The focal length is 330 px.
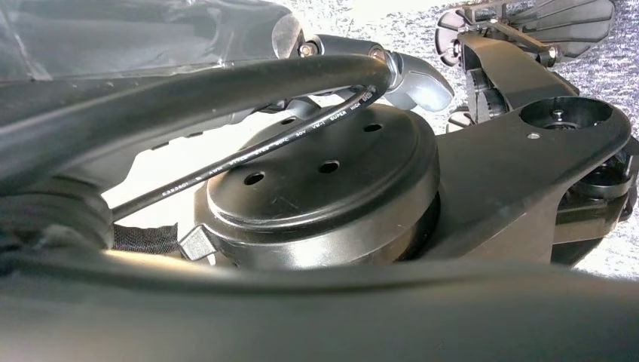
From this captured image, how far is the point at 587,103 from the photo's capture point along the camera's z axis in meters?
0.216

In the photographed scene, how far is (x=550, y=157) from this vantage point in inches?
6.86

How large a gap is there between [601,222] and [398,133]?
14.7cm

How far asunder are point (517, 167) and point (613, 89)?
1.694 ft

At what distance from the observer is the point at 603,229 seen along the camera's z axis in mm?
186

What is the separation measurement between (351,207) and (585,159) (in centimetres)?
14.0

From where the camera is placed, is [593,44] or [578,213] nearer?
[578,213]

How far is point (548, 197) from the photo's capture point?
6.21 inches

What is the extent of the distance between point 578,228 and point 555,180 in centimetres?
4.6

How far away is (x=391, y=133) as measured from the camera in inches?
5.13

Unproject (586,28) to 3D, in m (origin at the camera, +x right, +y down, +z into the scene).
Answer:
(0.400, -0.225, 0.483)

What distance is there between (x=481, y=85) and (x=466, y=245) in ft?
0.839

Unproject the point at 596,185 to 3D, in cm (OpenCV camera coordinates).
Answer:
(16.1, 0.4, 18.7)

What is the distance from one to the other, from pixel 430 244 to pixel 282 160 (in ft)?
0.241

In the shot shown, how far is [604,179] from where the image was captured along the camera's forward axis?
0.619 ft

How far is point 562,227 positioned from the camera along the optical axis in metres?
0.180

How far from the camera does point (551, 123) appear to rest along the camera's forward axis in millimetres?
227

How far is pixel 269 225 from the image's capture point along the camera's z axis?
0.386 ft

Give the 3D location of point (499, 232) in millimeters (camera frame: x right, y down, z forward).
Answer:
(82, 25, 148)
